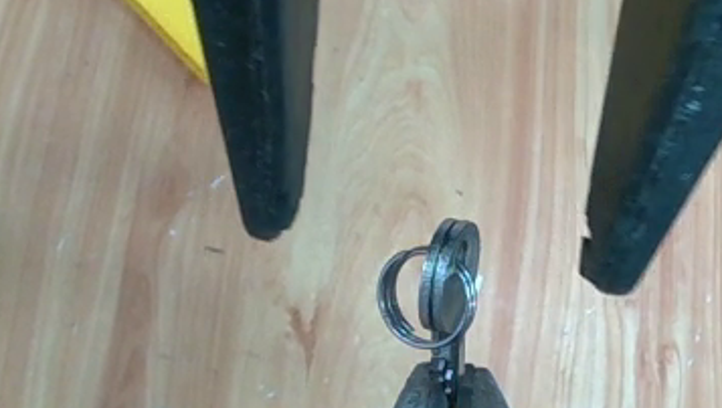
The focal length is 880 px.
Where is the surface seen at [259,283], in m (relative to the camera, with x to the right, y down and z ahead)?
(-0.038, 0.031, 0.342)

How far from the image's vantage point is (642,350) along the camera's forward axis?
34.2cm

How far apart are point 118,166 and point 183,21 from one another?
0.062 metres

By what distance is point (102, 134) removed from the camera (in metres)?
0.357

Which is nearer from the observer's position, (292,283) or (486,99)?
(292,283)

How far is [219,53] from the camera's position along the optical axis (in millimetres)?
97

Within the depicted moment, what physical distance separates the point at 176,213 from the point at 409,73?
111mm

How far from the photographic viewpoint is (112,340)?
1.092 feet

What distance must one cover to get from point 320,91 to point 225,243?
7.4cm

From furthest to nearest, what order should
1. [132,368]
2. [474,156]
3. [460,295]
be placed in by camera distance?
1. [474,156]
2. [132,368]
3. [460,295]

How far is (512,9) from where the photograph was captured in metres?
0.385

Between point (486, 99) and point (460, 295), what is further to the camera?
point (486, 99)

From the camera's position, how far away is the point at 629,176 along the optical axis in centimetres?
10.4

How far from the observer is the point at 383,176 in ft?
1.175

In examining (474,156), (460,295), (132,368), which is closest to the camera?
(460,295)

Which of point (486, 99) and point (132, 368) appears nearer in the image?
point (132, 368)

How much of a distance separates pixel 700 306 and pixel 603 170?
25.9cm

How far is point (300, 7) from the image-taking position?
0.105 meters

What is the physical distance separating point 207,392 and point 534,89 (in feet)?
0.600

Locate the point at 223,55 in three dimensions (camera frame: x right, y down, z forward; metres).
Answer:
(-0.014, -0.016, 0.098)

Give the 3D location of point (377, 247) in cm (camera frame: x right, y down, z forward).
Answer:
(0.7, 1.8, 34.8)

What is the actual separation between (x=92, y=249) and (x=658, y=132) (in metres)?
0.281

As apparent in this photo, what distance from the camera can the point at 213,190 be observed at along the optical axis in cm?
35.2
